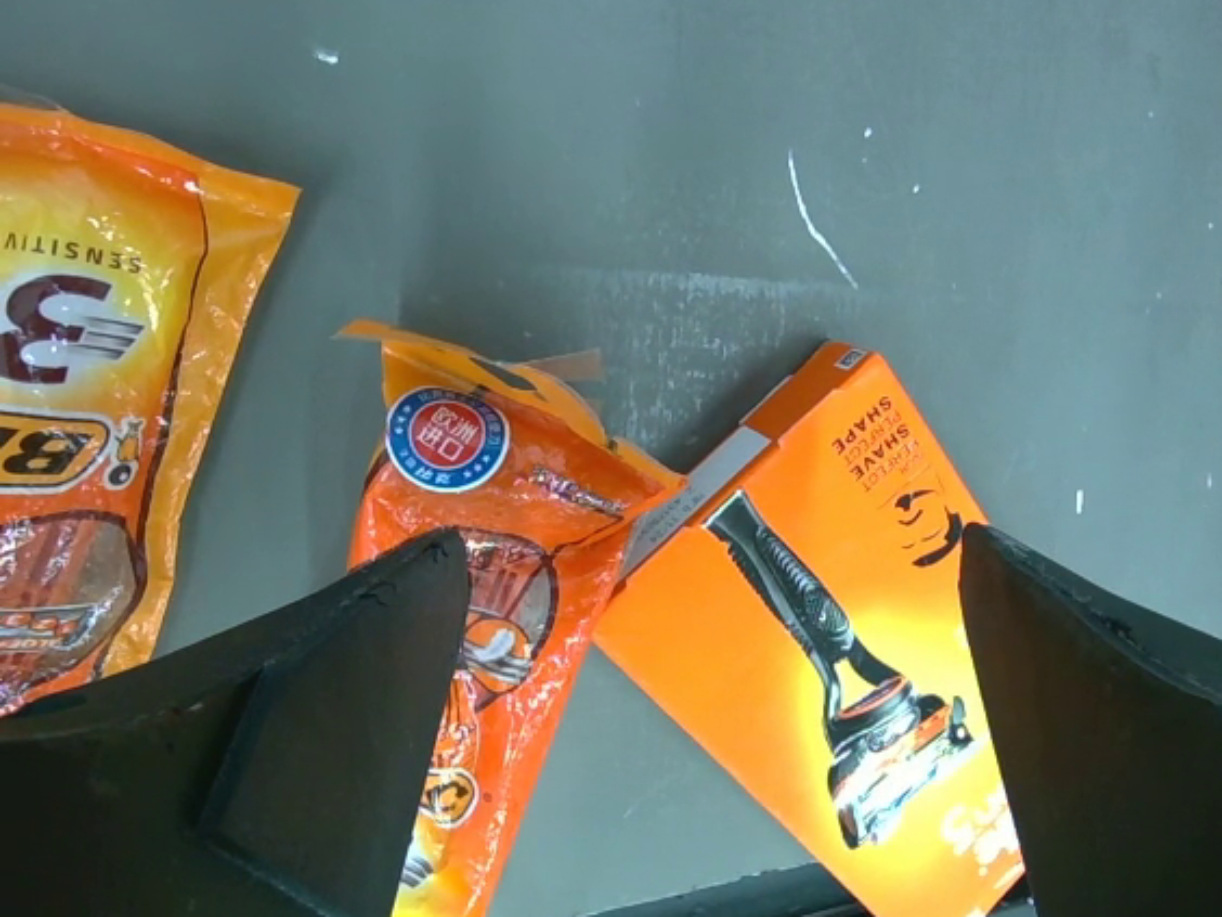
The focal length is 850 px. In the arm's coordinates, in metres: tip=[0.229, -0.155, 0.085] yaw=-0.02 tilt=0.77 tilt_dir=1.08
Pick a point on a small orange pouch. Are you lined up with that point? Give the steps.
Small orange pouch: pixel (137, 248)
Where the gripper would land if lowered vertically: (649, 502)
Gap right in the image ≈ -0.090 m
Gap up in the image ≈ 0.052 m
Image right, in the arm's axes = (cos(yaw), sin(yaw)) = (cos(-0.02), sin(-0.02)) = (1.000, -0.020)
Image up, in the arm's axes = (-sin(yaw), cos(yaw)) = (0.020, 1.000)
Move = gap right × image right + gap up × image up = -0.090 × (1.000, -0.020) + 0.052 × (0.020, 1.000) = (-0.089, 0.054) m
Target = tip + move = (0.229, -0.155) + (-0.089, 0.054) = (0.140, -0.101) m
Distance to move = √((-0.089)² + 0.054²) = 0.104 m
Lined up (within 0.02 m)? 0.104 ≥ 0.02, so no
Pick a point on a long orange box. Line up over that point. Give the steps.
Long orange box: pixel (787, 616)
Where the gripper would land if lowered vertically: (649, 502)
Gap right in the image ≈ 0.044 m
Gap up in the image ≈ -0.040 m
Image right, in the arm's axes = (cos(yaw), sin(yaw)) = (cos(-0.02), sin(-0.02)) = (1.000, -0.020)
Image up, in the arm's axes = (-sin(yaw), cos(yaw)) = (0.020, 1.000)
Move = gap right × image right + gap up × image up = 0.044 × (1.000, -0.020) + (-0.040) × (0.020, 1.000) = (0.043, -0.041) m
Target = tip + move = (0.229, -0.155) + (0.043, -0.041) = (0.272, -0.196) m
Distance to move = √(0.043² + (-0.041)²) = 0.059 m
Lined up before moving (within 0.02 m)? 0.059 ≥ 0.02, so no
